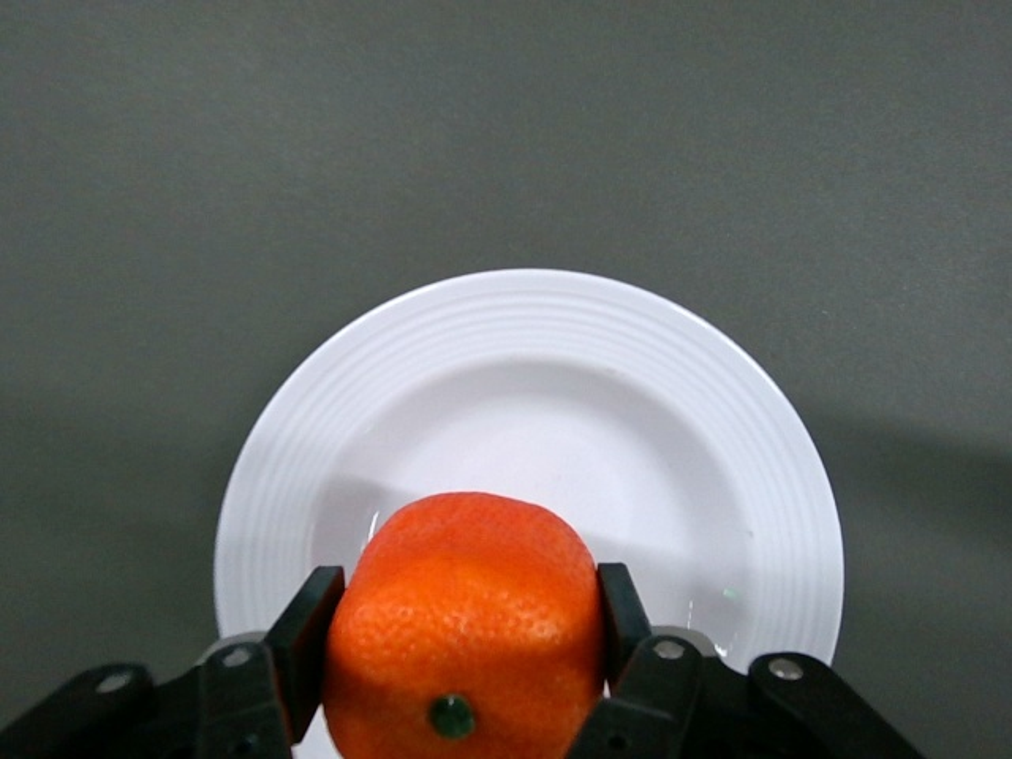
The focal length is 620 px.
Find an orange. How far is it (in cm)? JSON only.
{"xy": [465, 639], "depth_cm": 12.6}
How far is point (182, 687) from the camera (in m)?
0.111
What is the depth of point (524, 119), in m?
0.238
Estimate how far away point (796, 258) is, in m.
0.240
